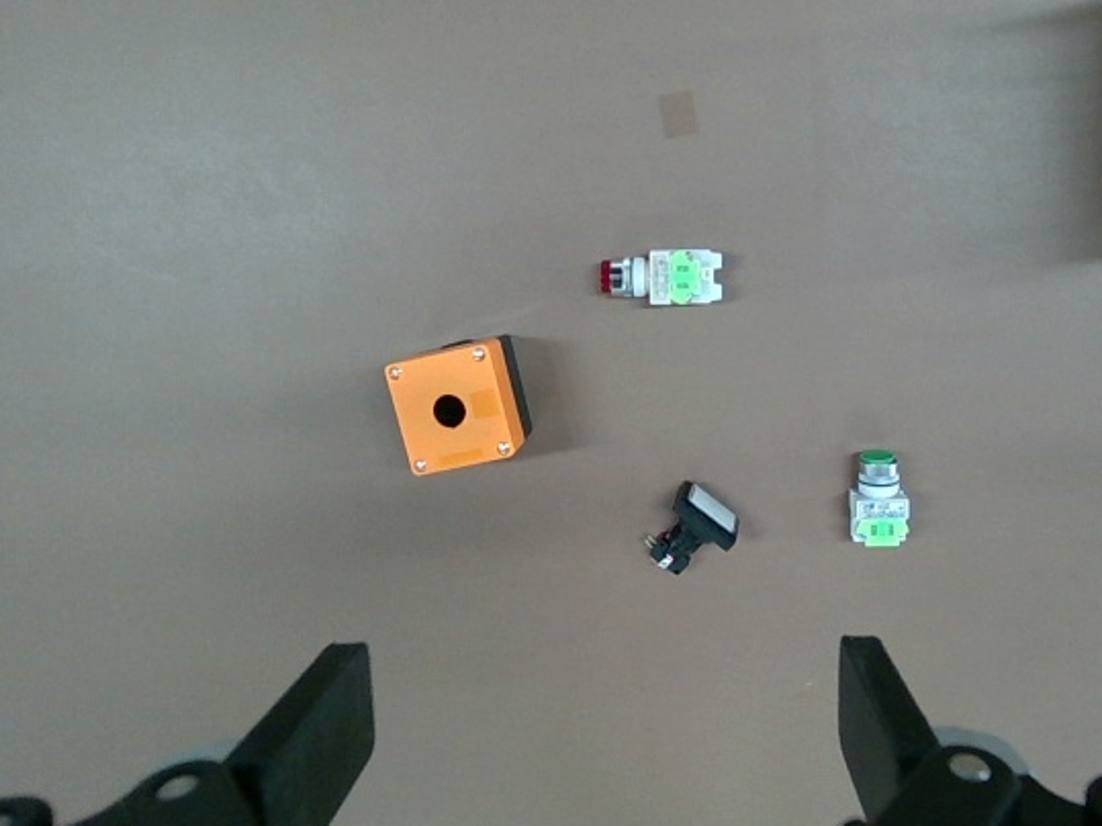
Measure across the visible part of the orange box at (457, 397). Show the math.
Physical size ≈ 7.8 cm
Endpoints: (446, 348), (473, 463)
Size in pixels = √((473 - 446)² + (463 - 348)²) = 118 px
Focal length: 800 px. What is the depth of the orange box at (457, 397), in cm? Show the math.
Distance = focal length · physical size / size in pixels = 800 · 7.8 / 118 = 52.9 cm
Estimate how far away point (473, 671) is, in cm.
61.2
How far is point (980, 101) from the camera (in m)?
0.534
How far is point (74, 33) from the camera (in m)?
0.552
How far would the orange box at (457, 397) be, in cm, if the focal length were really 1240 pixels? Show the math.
Distance = focal length · physical size / size in pixels = 1240 · 7.8 / 118 = 82.0 cm
